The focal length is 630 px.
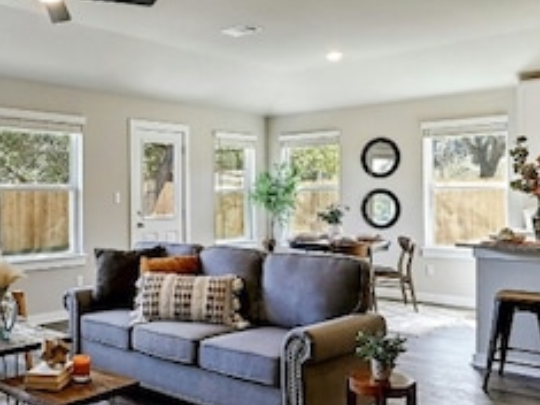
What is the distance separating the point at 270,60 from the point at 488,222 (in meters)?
3.17

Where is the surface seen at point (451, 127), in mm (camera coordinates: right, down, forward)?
(2022, -891, 7982)

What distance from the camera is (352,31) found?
18.9 ft

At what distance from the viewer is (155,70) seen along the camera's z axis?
653cm

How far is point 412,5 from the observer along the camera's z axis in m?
5.11

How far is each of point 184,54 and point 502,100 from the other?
3.66 m

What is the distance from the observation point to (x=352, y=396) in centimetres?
315

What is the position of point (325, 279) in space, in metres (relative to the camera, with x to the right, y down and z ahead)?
(0.29, 0.46, 3.97)

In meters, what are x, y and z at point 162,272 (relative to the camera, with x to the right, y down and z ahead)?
(-0.78, 0.49, 4.36)

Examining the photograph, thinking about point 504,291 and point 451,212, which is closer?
point 504,291

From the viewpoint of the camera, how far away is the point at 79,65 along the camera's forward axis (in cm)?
592

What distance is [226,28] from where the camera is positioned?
5.50 m

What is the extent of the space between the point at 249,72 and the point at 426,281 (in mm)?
3333

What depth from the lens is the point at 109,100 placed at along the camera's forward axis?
694 centimetres

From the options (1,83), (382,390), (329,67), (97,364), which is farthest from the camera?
(329,67)

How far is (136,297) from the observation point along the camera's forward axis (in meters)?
4.29

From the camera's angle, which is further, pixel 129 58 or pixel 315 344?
pixel 129 58

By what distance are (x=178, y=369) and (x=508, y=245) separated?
266 cm

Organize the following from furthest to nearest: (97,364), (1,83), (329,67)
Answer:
(329,67), (1,83), (97,364)

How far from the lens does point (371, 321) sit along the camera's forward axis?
3787 millimetres

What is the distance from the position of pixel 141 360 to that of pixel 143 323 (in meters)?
0.23

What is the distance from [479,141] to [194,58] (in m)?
3.56
